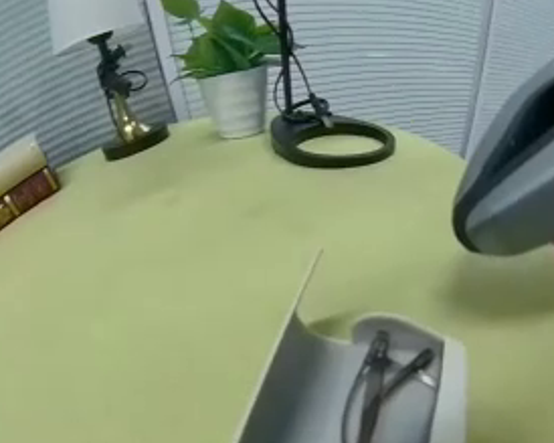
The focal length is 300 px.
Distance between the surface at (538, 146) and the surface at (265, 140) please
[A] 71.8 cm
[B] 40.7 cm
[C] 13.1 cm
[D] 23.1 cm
B
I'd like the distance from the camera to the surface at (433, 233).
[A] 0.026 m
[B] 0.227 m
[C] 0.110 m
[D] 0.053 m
B
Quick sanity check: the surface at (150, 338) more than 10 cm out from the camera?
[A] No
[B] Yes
B
